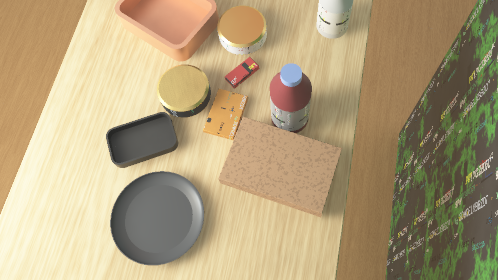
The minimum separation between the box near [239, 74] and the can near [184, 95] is 0.03 m.
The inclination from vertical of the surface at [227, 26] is 90 degrees.
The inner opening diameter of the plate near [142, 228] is 0.14 m.
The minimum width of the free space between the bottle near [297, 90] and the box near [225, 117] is 0.05 m.
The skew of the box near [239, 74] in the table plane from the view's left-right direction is 41 degrees.
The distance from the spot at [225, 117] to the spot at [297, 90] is 0.17 m.
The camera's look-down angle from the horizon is 70 degrees.
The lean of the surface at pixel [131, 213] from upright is 89 degrees.
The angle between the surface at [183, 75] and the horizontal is 0 degrees.
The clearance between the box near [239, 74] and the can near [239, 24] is 0.01 m.
